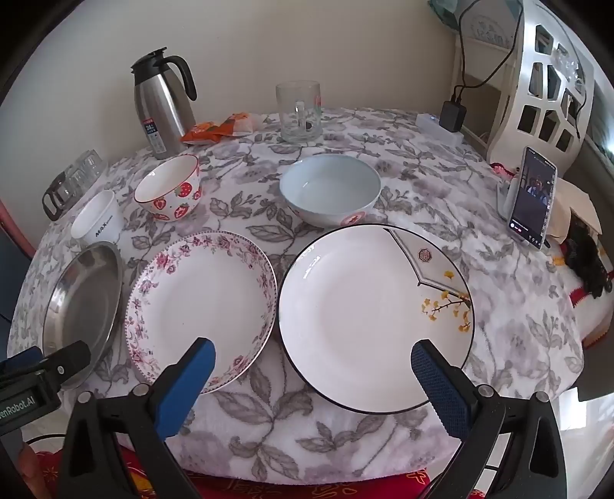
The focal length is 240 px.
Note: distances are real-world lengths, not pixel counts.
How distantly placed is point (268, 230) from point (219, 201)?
106mm

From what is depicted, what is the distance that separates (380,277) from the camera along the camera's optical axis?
0.239 meters

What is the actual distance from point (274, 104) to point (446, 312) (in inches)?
23.95

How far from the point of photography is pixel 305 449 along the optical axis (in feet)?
0.506

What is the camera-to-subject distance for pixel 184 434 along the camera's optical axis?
0.159 m

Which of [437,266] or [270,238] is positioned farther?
[270,238]

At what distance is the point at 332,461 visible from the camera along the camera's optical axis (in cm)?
14.7

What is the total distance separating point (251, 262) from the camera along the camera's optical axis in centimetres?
24.2

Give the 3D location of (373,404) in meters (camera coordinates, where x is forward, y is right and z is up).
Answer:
(0.158, 0.048, -0.104)

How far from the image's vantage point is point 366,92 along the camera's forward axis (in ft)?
1.588

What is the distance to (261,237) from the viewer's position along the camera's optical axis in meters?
0.276

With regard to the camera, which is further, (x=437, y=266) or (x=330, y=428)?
(x=437, y=266)

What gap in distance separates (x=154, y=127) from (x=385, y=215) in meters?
0.509

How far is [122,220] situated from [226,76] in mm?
431

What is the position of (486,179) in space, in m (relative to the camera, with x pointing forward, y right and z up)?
(0.330, 0.329, 0.171)

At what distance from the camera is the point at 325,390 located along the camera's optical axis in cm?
16.3

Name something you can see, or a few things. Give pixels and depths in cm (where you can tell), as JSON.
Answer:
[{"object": "steel dish", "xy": [83, 303]}, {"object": "stand", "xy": [512, 196]}, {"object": "steel thermos jug", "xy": [163, 108], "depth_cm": 34.3}, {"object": "glass mug", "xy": [299, 111]}, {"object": "pale blue bowl", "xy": [330, 188], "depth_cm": 28.2}, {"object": "pink-flowered plate", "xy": [202, 307], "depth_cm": 22.7}]

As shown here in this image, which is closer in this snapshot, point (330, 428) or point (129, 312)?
point (330, 428)
